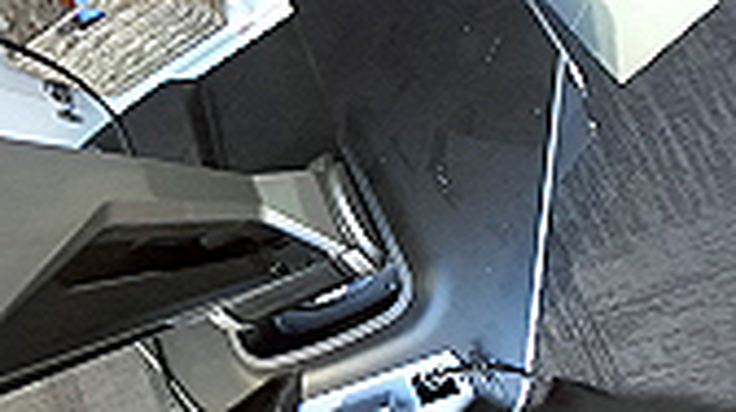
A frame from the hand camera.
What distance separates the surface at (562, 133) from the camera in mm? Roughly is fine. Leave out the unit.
380
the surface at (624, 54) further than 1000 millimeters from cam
no
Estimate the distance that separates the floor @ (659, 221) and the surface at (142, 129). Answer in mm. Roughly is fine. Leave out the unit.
789
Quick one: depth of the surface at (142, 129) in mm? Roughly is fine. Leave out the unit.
548
